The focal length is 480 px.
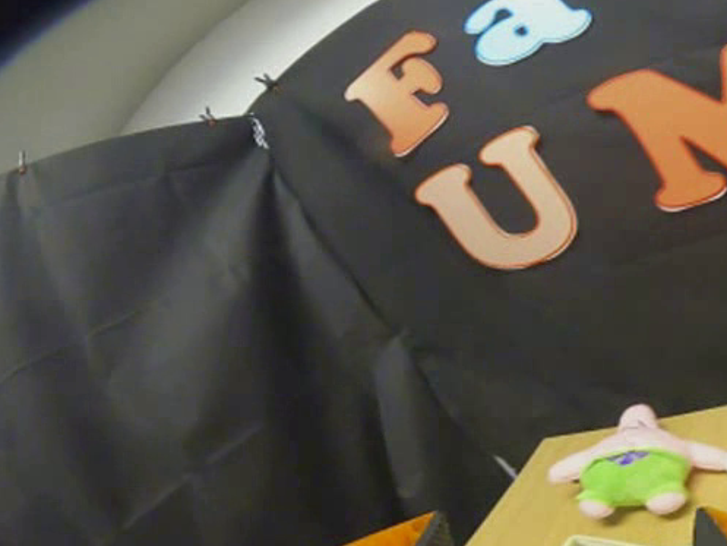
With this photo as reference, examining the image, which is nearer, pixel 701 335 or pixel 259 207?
pixel 701 335

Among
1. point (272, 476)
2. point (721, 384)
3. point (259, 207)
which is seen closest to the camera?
point (721, 384)

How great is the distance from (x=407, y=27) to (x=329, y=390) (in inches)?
34.50

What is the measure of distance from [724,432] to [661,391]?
0.675 feet

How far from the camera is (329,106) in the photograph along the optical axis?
104.3 centimetres

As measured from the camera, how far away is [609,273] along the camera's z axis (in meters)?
0.71

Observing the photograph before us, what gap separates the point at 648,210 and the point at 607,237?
3.48 inches

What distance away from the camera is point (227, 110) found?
4.208 ft

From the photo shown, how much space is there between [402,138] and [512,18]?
0.34 meters

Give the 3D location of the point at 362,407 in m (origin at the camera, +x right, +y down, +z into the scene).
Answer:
(-0.015, 0.338, 1.050)

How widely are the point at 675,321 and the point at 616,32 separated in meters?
0.57

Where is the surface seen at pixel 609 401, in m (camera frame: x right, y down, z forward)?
(0.445, 0.272, 0.766)

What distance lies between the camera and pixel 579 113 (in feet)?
2.25

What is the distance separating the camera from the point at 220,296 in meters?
1.00

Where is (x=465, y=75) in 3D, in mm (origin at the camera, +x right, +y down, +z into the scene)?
(146, -419, 810)

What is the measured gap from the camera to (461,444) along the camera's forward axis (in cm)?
103.4

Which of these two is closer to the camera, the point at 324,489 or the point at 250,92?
the point at 324,489

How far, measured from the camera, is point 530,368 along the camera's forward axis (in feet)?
2.85

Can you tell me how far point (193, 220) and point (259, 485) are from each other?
0.64 m

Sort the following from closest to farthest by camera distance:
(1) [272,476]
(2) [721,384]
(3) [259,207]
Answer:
(2) [721,384]
(1) [272,476]
(3) [259,207]

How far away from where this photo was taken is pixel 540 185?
0.76 meters

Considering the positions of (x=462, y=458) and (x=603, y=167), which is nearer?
(x=603, y=167)

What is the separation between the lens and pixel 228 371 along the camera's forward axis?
3.078ft
